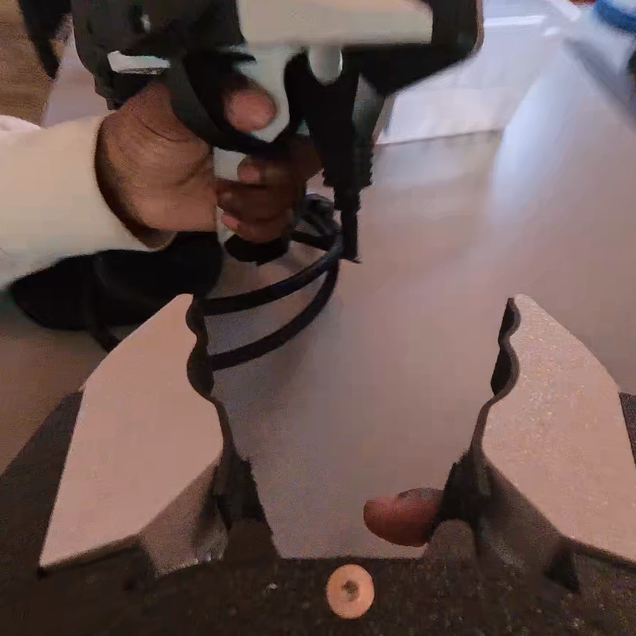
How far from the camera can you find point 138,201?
205 millimetres

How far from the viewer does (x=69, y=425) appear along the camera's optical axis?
0.082 metres

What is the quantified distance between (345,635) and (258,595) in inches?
0.46

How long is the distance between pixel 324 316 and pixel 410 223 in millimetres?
111

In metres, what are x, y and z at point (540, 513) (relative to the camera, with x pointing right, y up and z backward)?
(0.036, -0.031, -0.060)

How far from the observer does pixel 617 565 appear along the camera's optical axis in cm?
5.3

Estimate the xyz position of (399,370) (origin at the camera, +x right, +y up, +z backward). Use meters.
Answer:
(0.053, -0.032, -0.243)

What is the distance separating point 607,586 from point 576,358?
0.053 meters

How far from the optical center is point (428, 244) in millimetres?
297

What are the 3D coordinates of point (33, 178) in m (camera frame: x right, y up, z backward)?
(-0.128, 0.065, -0.198)

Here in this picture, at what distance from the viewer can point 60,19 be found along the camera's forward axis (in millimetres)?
857

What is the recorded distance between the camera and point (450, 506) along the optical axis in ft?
0.429

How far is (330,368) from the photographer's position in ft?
0.799

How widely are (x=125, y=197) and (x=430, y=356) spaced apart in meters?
0.190

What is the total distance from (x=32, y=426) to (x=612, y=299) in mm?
375

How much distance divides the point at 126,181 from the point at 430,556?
20.2 cm

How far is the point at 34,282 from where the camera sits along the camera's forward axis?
0.834ft

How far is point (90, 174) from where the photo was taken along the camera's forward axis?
0.190m
